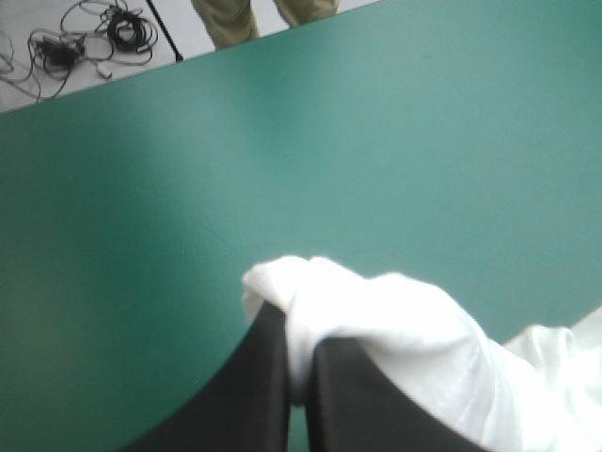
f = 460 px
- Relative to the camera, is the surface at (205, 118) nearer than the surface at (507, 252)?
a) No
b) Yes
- a
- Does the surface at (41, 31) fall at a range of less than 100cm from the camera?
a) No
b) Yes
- a
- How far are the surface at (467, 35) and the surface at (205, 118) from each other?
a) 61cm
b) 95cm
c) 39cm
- c
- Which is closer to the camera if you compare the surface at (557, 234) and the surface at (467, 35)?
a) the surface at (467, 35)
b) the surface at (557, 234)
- b
